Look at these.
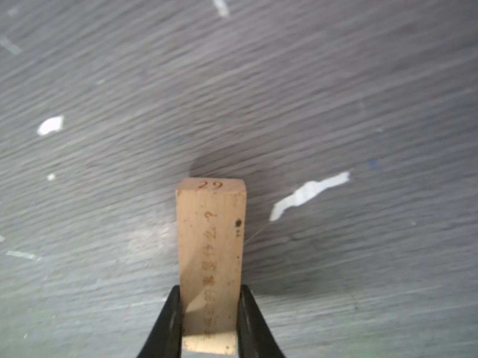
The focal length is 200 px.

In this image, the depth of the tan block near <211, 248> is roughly 71 millimeters.
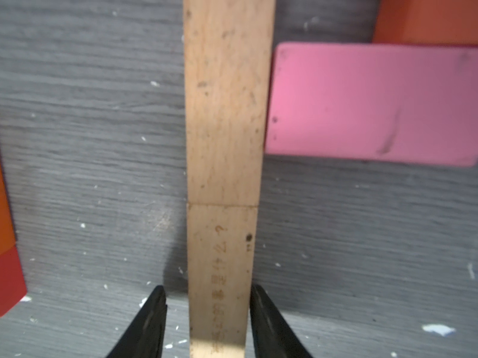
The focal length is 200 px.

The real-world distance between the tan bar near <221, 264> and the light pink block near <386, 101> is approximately 67 millimeters.
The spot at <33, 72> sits 65 millimeters from the camera.
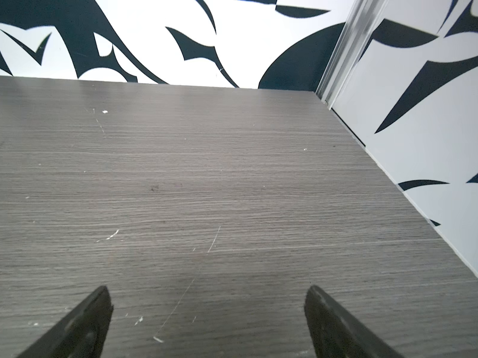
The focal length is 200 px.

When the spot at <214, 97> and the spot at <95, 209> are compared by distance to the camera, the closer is the spot at <95, 209>.
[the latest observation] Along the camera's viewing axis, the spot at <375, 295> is 184 millimeters out.
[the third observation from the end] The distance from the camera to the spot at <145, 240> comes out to 91 millimeters.
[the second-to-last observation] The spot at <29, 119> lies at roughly 69 millimeters from the camera.
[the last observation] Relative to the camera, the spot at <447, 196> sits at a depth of 309 millimeters.
